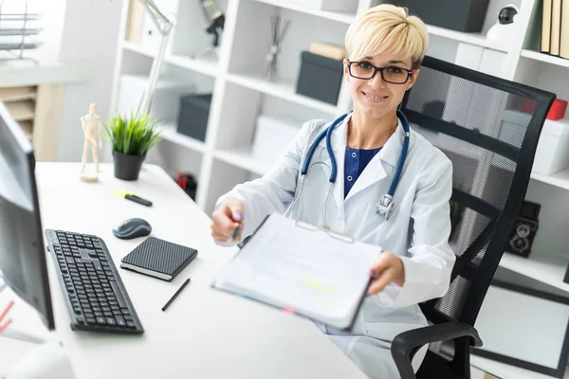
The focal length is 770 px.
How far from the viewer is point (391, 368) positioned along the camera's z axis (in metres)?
1.77

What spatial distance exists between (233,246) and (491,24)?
1.33 meters

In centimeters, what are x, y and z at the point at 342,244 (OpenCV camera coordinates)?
(11, 11, 150)

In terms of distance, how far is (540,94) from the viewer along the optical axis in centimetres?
182

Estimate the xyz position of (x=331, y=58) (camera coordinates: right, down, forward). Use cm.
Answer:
(17, -48, 279)

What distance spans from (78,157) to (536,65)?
1.97 meters

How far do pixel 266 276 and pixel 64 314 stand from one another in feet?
1.35

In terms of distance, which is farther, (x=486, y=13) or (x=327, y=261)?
(x=486, y=13)

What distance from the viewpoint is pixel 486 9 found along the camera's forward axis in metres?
2.68

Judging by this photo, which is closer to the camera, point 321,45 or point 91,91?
point 321,45

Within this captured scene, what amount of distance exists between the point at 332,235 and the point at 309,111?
1733 mm

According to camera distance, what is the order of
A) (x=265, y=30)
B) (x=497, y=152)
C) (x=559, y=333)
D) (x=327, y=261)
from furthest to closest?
1. (x=265, y=30)
2. (x=559, y=333)
3. (x=497, y=152)
4. (x=327, y=261)

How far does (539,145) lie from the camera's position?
7.91 ft

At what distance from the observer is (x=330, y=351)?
153cm

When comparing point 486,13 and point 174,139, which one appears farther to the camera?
point 174,139

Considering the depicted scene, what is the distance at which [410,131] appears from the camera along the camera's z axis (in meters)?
1.95

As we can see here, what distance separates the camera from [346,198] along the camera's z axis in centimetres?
193

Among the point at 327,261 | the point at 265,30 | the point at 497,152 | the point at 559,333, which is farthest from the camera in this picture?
the point at 265,30

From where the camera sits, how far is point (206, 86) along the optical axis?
3.46 meters

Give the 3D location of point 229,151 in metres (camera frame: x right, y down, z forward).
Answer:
(-0.22, -0.16, 3.13)

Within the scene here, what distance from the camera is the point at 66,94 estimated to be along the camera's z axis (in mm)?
3262

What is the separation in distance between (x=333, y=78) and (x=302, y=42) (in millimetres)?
426

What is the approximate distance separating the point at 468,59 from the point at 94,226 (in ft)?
4.30
